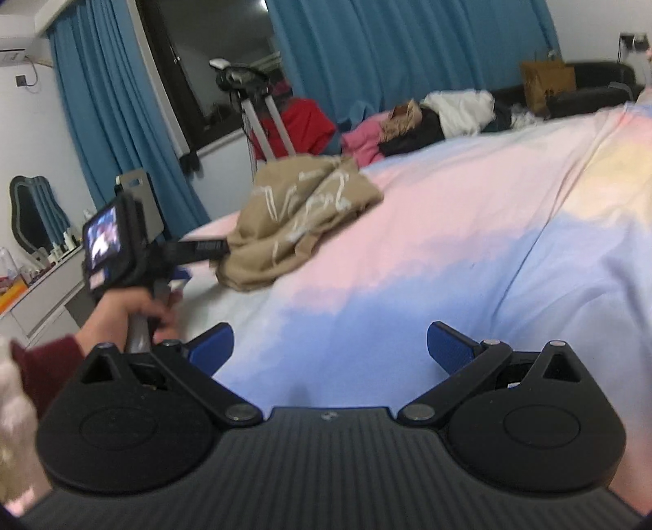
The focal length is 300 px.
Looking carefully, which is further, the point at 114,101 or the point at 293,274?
the point at 114,101

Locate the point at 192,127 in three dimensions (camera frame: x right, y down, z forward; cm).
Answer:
(-83.3, -76.6, 157.3)

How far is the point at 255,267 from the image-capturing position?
1.077ft

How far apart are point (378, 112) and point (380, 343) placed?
1379 millimetres

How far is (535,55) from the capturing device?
116.3 cm

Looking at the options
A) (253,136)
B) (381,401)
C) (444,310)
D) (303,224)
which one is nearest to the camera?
(381,401)

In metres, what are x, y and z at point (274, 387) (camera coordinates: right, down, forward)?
(-0.041, 0.095, 0.201)

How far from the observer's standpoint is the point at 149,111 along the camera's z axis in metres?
1.31

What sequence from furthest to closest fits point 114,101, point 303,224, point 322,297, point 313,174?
point 114,101, point 313,174, point 303,224, point 322,297

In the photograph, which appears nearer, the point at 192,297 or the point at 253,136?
the point at 192,297

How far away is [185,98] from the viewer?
1505 millimetres

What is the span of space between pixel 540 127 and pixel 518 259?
0.44 m

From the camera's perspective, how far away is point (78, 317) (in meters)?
1.04

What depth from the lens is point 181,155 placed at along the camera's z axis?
4.978 feet

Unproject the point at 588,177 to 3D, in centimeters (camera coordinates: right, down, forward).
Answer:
(30.8, -9.4, 25.9)

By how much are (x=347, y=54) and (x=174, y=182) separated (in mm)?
1127

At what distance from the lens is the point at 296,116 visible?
3.612 feet

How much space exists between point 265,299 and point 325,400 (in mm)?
148

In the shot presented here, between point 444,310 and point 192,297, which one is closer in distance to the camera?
point 444,310

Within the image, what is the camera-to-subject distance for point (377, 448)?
4.8 centimetres

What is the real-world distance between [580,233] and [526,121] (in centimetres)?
118.4

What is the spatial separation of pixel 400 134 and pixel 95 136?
5.826 feet

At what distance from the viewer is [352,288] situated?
0.869 feet
